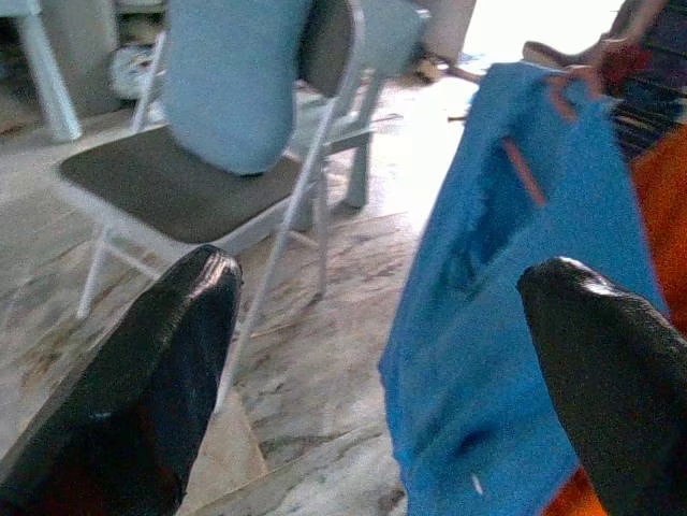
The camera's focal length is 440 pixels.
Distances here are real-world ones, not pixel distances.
| Distance (point 620,295, point 198,261) | 0.079 m |
| point 614,443 to point 43,381 dist | 1.053 m |
| point 192,128 depth (from camera) | 0.809 m |
| Euclidean point 201,386–point 31,380 | 1.021 m |
| sensor-to-point 31,380 distance | 0.874 m |
